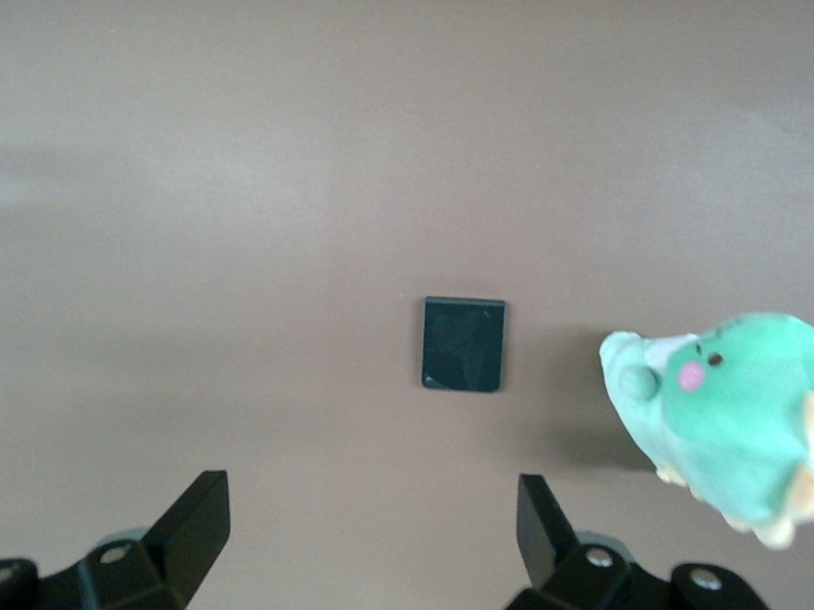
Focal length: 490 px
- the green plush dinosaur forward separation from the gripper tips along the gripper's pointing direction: 113 millimetres
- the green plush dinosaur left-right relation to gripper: right
